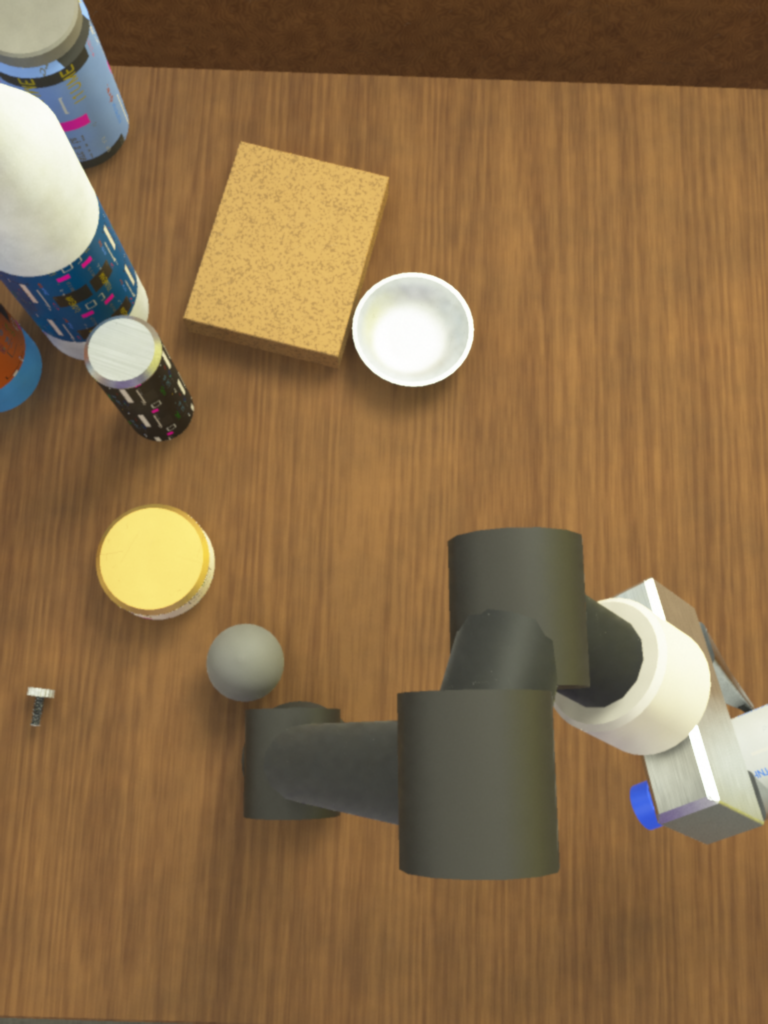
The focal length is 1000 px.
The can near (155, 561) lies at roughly 74.7 centimetres from the camera.
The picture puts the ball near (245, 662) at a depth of 71.0 centimetres.
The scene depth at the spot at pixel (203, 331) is 81.4 centimetres.
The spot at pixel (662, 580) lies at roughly 78.4 centimetres from the camera.
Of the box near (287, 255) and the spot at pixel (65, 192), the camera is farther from the box near (287, 255).
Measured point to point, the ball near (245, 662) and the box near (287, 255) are 33.0 centimetres apart.
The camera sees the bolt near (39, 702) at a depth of 74.5 centimetres.
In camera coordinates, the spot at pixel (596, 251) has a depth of 84.4 centimetres.
